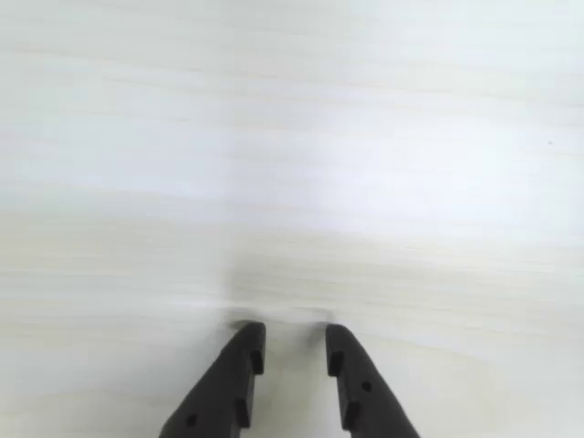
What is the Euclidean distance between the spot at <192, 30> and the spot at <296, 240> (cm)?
9.3 cm
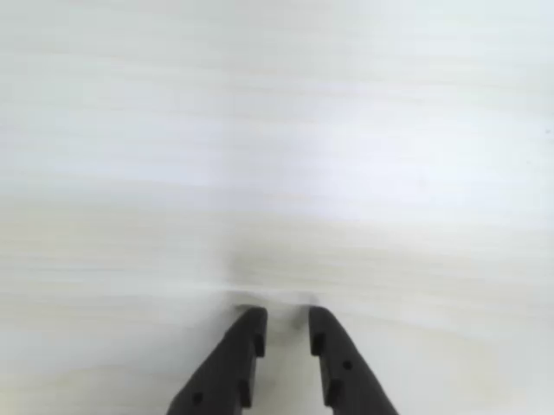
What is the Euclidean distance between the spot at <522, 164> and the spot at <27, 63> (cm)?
21.5 cm
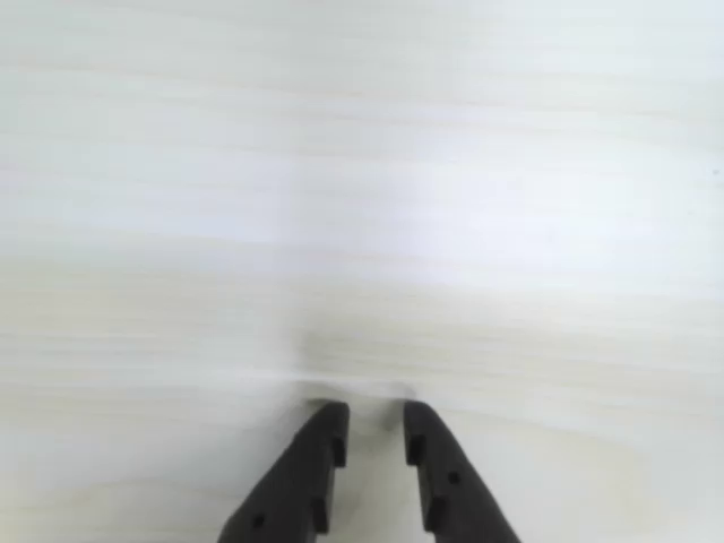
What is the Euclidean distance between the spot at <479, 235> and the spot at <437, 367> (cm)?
4.5 cm
